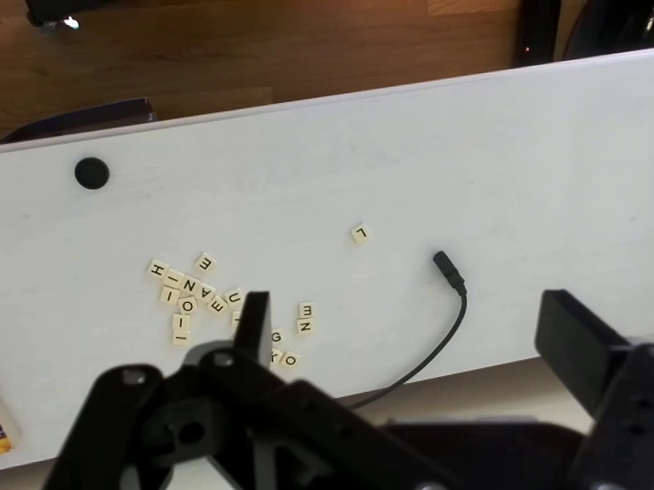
> Along the camera's viewing axis, how much farther is point (55, 112) than point (163, 418) in inches? Round it. Reply in plain English.
38 inches farther.
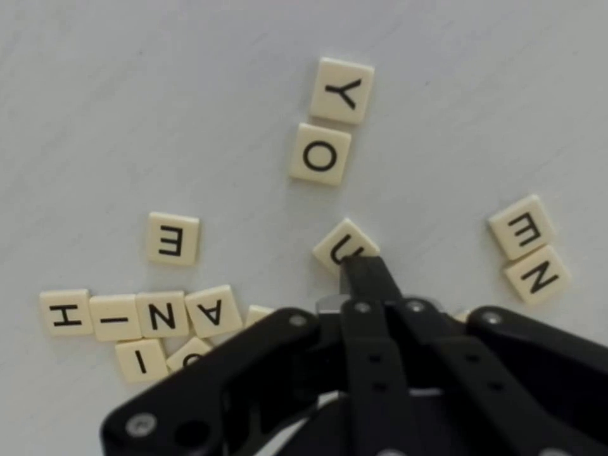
> Along the camera's viewing axis, how much farther is point (458, 133) than point (316, 417) in inches? Round it. Reply in plain English.
3 inches farther.
